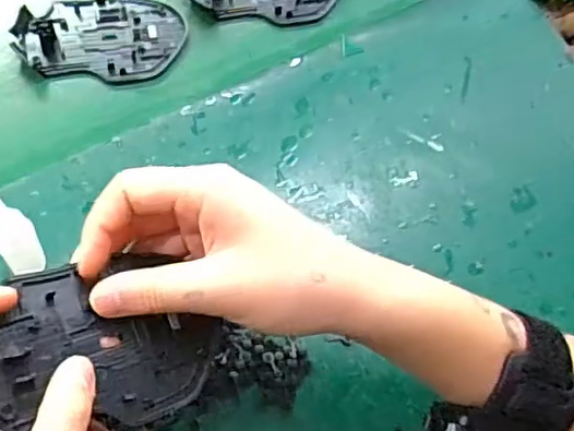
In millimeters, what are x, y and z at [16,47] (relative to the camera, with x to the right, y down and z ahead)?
(-183, -114, 431)

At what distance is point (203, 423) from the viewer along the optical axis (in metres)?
0.345

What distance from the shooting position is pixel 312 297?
0.273 meters

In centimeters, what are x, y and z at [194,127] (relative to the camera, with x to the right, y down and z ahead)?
(-6.0, -5.7, 42.5)

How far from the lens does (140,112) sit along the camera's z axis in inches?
16.83

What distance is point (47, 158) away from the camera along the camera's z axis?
0.400 m

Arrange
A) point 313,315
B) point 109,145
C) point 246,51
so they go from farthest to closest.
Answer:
point 246,51 → point 109,145 → point 313,315

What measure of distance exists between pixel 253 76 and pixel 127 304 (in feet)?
0.724

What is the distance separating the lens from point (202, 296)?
27.5cm

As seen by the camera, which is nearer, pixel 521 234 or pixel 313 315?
pixel 313 315

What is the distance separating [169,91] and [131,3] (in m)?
0.083

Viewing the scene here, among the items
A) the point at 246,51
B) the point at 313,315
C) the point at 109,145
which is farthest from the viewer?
the point at 246,51

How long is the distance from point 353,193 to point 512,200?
0.101 meters

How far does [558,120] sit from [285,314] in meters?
0.288

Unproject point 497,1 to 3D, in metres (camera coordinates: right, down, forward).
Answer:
(0.151, -0.157, 0.515)

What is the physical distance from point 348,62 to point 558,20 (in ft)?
0.593

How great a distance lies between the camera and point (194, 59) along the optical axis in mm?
458

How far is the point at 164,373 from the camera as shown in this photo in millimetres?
297

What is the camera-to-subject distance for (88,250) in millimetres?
285

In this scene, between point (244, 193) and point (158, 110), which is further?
point (158, 110)

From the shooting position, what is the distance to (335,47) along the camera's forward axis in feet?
1.557

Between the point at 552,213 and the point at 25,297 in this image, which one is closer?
the point at 25,297

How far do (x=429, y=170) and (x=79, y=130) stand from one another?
22.4 centimetres
